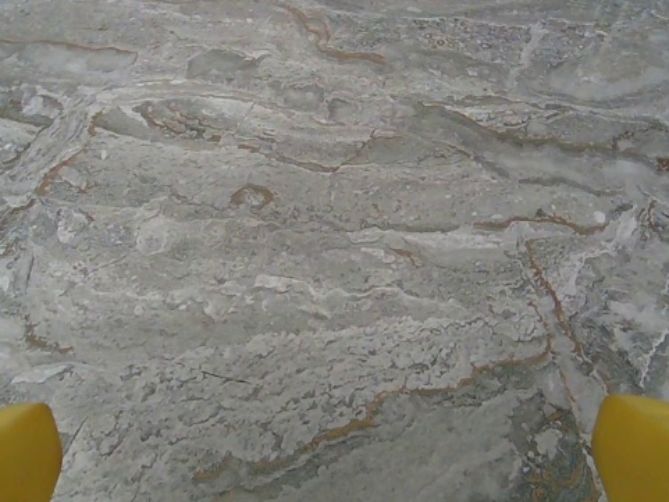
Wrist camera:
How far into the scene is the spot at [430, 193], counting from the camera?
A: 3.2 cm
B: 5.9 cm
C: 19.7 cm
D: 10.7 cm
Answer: C
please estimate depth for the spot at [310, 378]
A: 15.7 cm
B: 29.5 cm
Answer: A
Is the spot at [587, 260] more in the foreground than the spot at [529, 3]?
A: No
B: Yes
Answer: B
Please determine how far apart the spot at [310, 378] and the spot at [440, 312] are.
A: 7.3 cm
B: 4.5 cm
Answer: B
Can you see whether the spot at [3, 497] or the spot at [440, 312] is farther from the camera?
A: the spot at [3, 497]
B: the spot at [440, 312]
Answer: B
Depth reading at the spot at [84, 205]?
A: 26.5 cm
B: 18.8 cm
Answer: B
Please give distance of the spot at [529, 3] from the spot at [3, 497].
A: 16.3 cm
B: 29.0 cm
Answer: B
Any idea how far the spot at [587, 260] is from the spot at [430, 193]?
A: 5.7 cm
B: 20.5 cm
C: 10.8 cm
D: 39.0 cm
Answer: A
